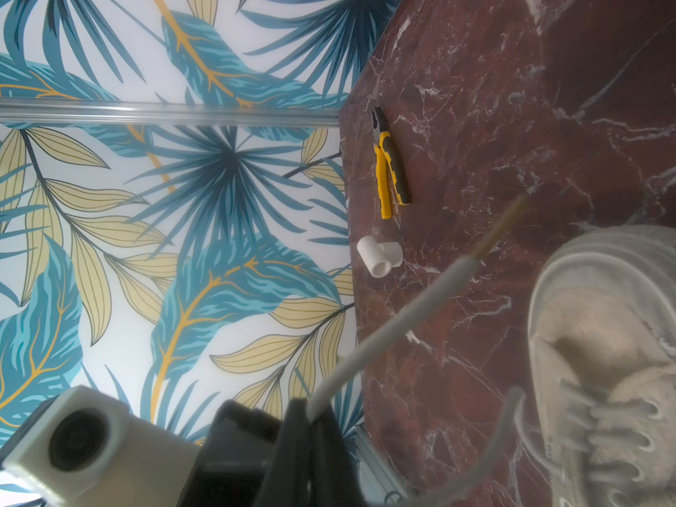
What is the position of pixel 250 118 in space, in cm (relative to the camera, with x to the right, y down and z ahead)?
(-21.7, -30.7, 67.3)

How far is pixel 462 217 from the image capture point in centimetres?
34.0

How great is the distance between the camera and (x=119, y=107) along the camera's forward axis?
580 millimetres

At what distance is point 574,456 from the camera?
0.179m

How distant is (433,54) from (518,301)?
287 millimetres

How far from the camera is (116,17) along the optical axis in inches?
16.05

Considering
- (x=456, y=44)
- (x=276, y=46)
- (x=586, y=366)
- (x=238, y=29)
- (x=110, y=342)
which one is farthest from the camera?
(x=110, y=342)

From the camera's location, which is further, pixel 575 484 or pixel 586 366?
pixel 586 366

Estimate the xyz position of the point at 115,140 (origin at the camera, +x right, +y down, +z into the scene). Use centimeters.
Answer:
(-50.3, -23.9, 58.7)

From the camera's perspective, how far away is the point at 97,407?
120 mm

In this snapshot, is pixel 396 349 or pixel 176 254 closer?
pixel 396 349

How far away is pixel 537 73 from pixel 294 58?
0.437m

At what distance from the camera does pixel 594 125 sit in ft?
0.720

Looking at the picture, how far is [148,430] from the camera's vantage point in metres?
0.133

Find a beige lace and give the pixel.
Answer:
(413, 314)

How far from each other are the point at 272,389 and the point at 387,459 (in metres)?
0.275

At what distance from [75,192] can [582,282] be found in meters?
0.810

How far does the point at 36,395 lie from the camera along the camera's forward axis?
1.654ft
